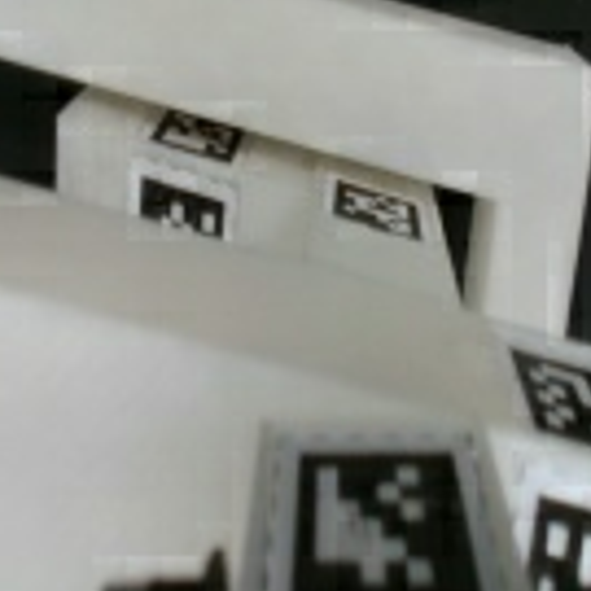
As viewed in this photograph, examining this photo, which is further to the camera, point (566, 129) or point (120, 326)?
point (566, 129)

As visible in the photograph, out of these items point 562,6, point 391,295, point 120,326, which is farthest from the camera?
point 562,6

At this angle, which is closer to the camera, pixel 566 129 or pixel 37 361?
pixel 37 361

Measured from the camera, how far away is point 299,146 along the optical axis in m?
0.176

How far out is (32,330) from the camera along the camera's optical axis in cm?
10.1

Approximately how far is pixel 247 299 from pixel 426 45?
0.232 feet

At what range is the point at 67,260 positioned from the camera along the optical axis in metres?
0.109

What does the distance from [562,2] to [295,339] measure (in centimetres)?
11.4

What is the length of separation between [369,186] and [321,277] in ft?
0.178

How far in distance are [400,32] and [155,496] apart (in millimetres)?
88

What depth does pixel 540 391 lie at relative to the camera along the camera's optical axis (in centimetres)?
10.6

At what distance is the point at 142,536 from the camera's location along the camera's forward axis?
0.346ft

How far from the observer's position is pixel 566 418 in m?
0.101

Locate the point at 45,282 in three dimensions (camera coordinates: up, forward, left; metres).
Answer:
(0.001, 0.103, 0.036)

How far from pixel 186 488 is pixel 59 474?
0.019 metres

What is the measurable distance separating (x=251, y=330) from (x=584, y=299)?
12.3 centimetres

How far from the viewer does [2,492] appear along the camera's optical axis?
10.6cm

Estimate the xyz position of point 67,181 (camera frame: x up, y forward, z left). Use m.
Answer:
(0.015, 0.167, 0.053)

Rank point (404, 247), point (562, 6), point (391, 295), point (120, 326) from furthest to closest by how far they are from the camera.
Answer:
point (562, 6), point (404, 247), point (391, 295), point (120, 326)

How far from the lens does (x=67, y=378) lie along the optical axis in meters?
0.102

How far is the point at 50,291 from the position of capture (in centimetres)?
10.2

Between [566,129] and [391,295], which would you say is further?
[566,129]

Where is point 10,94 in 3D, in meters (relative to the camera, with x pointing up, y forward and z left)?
(0.032, 0.199, 0.079)
